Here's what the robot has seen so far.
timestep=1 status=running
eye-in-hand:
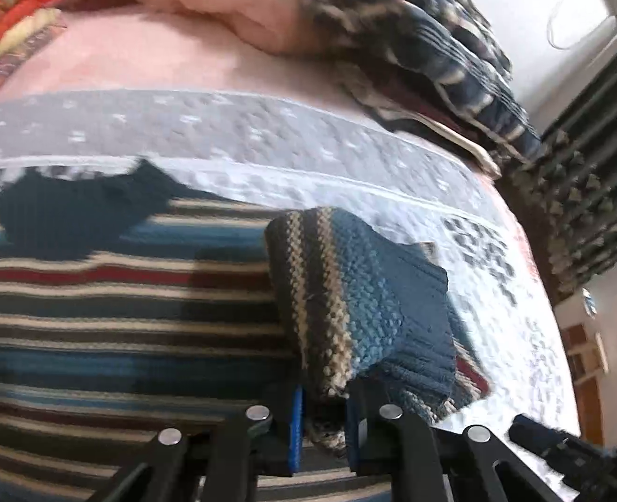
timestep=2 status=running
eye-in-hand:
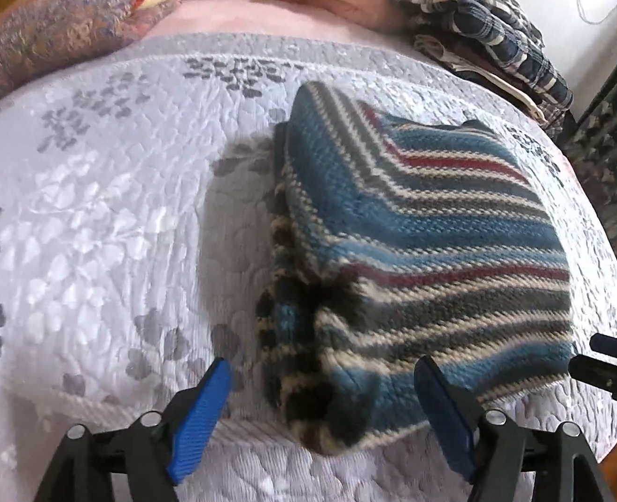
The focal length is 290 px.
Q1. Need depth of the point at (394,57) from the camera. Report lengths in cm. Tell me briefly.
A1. Looks like 48.5 cm.

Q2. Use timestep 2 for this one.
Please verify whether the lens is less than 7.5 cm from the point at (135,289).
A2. no

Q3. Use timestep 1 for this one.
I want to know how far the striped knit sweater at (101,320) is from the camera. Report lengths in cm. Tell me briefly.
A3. Depth: 15.1 cm.

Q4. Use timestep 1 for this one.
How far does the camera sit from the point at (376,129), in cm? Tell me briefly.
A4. Roughly 43.5 cm from the viewpoint.

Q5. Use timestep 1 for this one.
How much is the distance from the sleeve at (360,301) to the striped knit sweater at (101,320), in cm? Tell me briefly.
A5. Roughly 16.4 cm.

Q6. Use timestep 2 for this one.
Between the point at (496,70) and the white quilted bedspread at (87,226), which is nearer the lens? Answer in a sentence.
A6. It's the white quilted bedspread at (87,226).

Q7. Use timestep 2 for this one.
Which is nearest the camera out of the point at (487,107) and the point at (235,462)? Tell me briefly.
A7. The point at (235,462), it seems.

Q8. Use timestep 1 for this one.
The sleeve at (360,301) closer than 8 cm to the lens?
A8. no

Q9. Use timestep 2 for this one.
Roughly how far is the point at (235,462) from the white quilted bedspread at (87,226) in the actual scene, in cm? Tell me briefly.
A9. Around 21.6 cm, point to point.

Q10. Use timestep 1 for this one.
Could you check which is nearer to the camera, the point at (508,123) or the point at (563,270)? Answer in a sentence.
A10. It looks like the point at (508,123) is nearer.

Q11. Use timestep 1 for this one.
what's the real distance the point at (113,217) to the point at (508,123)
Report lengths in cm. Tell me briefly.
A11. Just about 70.0 cm.

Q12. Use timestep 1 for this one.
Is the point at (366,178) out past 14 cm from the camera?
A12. yes

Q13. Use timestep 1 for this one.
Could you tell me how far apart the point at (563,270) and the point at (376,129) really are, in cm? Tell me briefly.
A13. About 192.7 cm.

